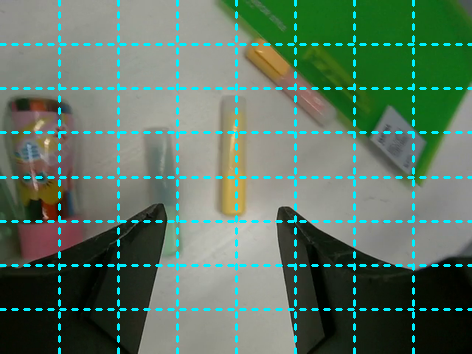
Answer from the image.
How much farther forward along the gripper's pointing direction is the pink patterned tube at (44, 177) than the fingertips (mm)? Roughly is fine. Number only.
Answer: 54
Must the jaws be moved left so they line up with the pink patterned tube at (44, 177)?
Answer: yes
